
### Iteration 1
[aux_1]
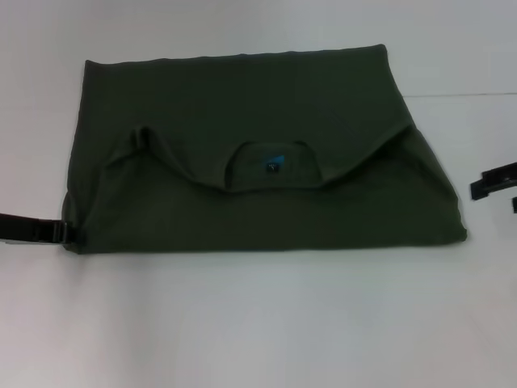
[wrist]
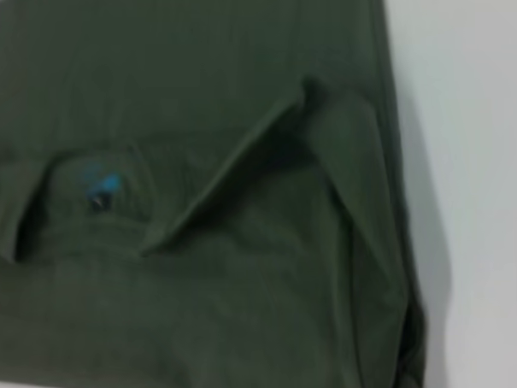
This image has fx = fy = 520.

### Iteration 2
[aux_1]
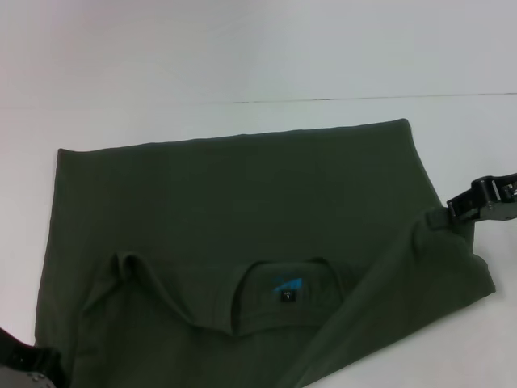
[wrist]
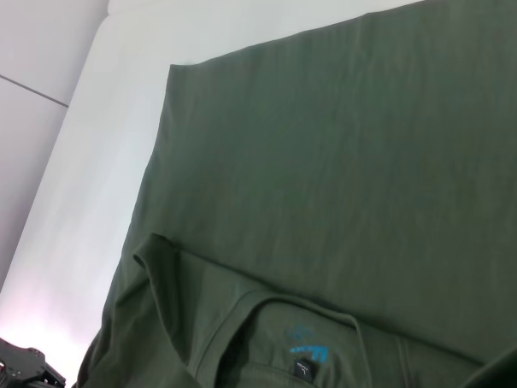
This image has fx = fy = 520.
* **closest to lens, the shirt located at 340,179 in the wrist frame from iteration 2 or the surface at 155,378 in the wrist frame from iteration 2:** the shirt located at 340,179 in the wrist frame from iteration 2
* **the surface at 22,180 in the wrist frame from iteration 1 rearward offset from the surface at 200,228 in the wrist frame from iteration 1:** 11.0 centimetres
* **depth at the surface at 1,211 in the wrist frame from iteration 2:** 81.3 centimetres
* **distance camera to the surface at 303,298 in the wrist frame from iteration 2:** 37.8 centimetres
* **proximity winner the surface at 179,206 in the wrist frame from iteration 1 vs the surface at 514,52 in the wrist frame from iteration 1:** the surface at 514,52 in the wrist frame from iteration 1
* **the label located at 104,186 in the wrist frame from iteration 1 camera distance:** 40.4 centimetres
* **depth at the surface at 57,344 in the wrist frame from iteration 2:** 62.4 centimetres
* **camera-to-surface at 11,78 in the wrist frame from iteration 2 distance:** 79.8 centimetres
